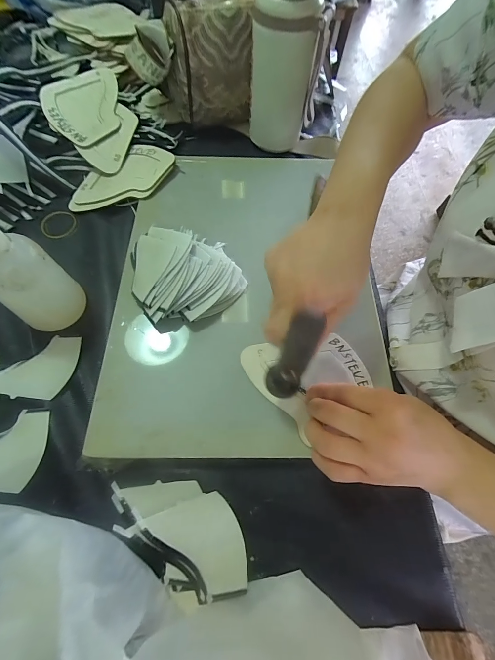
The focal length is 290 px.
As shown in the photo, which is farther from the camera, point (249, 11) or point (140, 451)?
point (249, 11)

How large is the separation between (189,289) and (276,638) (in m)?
0.272

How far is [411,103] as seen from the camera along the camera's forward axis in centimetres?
26.1

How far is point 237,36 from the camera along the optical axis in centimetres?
38.9

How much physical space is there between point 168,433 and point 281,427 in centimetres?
10.5

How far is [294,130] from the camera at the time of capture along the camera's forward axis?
455 millimetres

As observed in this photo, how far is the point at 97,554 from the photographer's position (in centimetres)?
21.2

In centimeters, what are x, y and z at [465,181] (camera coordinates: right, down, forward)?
(15.9, -10.9, 21.2)

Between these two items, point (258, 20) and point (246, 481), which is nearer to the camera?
point (246, 481)

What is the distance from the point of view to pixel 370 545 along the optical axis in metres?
0.246

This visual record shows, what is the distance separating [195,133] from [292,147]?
0.158 meters

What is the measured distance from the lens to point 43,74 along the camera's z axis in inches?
19.10

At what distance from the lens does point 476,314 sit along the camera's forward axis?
0.187 m

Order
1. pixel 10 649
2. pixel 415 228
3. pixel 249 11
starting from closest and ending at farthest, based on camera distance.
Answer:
1. pixel 10 649
2. pixel 249 11
3. pixel 415 228

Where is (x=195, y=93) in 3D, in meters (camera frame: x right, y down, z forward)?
(-0.076, -0.343, 0.420)

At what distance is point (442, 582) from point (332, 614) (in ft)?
0.347

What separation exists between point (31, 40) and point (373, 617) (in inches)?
37.83

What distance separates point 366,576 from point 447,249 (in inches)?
10.49

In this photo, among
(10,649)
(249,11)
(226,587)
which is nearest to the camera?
(10,649)

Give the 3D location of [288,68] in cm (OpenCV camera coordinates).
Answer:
(5.3, -33.6, 37.2)

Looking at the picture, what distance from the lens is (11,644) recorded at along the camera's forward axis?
170 millimetres

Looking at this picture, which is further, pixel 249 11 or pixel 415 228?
pixel 415 228

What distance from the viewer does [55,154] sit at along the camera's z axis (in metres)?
0.412
